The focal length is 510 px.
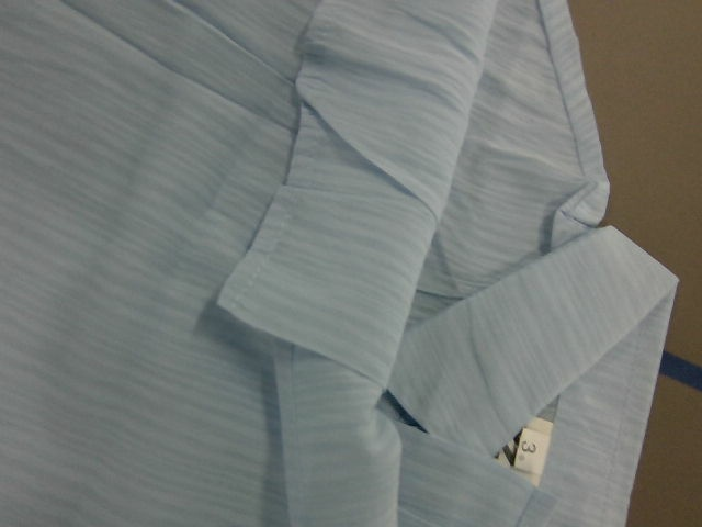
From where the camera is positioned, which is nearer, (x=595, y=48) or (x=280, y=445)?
(x=280, y=445)

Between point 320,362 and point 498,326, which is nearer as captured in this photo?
point 320,362

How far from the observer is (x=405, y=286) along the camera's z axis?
0.187 m

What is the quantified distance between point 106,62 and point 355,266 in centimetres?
12.0

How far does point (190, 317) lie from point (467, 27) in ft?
0.537

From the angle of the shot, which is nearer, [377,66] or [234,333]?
[234,333]

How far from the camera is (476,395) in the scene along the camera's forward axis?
0.641 feet

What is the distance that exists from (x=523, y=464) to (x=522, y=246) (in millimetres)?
86

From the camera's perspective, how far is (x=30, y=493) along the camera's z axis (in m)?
0.161

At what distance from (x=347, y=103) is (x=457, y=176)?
5.4 cm

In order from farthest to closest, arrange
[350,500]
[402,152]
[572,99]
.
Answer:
1. [572,99]
2. [402,152]
3. [350,500]

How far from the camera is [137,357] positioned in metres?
0.173

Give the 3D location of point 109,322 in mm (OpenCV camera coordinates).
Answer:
(-83, 21, 173)

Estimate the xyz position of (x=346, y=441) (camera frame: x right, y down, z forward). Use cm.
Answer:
(-0.2, 6.1, 17.2)

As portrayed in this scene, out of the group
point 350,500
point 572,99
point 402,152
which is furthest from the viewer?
point 572,99

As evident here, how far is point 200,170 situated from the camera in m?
0.187

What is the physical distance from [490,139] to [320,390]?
12.5 centimetres

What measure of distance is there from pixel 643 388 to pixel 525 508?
71mm

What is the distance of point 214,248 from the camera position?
0.184m

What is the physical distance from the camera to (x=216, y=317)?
18.0cm

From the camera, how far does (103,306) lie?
0.569 ft

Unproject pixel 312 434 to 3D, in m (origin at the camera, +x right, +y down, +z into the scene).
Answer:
(-0.014, 0.059, 0.174)

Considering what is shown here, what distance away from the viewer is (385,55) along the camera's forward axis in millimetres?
212
